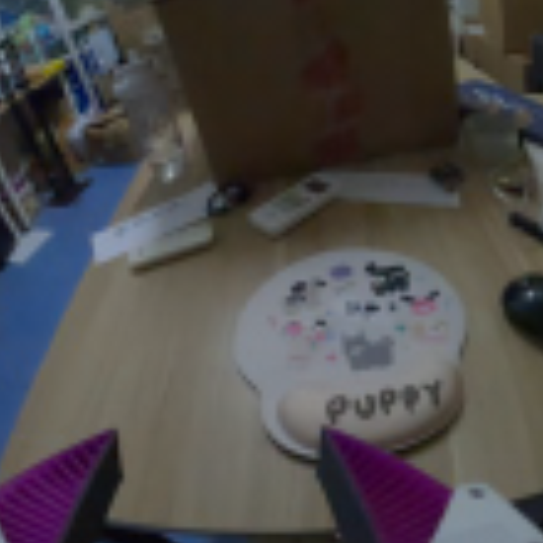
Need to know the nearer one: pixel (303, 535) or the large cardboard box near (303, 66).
Pixel (303, 535) is nearer the lens.
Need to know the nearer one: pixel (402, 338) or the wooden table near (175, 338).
Pixel (402, 338) is nearer the lens.
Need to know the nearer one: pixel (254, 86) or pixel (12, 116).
Pixel (254, 86) is nearer the lens.
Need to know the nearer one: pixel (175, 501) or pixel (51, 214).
Pixel (175, 501) is nearer the lens.
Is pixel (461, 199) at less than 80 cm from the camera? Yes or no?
yes
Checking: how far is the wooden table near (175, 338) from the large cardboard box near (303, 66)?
Somewhere around 39.7 cm.
